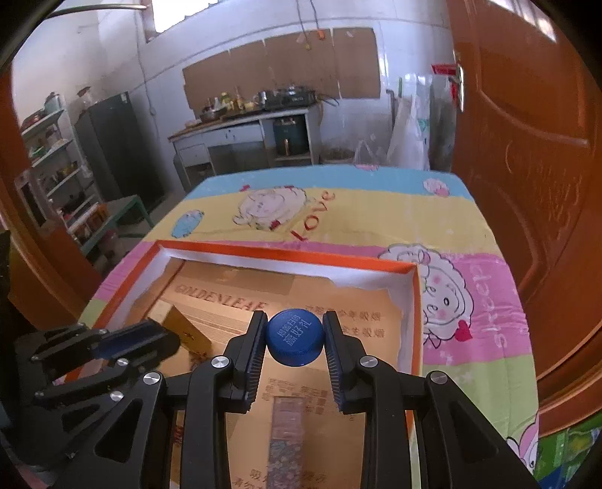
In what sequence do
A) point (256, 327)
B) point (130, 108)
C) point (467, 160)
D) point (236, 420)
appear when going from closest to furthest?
point (256, 327) < point (236, 420) < point (467, 160) < point (130, 108)

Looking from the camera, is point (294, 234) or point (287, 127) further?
point (287, 127)

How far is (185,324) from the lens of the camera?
0.15 m

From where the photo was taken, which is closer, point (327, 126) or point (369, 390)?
point (369, 390)

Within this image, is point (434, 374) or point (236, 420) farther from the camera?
point (236, 420)

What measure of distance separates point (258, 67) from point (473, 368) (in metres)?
2.21

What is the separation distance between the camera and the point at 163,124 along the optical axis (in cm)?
196.6

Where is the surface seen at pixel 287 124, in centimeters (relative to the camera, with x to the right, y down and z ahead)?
(-6.5, -93.2, 143.4)

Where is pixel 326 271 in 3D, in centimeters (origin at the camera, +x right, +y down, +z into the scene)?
(2.6, 1.3, 20.6)

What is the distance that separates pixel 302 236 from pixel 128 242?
7.284ft

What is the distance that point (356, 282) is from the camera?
0.651ft

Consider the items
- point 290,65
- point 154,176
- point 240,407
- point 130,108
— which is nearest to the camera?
point 240,407

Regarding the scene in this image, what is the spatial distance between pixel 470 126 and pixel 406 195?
1.934 ft

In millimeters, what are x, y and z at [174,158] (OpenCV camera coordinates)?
(-1217, -987, 1932)

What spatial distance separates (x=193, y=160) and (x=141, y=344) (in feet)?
6.50

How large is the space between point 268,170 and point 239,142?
4.297 ft

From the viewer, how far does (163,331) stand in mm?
132

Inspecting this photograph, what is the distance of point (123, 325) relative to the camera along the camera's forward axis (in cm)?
20.5

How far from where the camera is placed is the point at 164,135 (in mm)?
2072

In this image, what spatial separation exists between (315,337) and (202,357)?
0.389ft

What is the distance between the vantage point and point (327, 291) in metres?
0.20

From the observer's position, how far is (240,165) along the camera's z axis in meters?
1.89

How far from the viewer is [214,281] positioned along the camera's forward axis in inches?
9.25
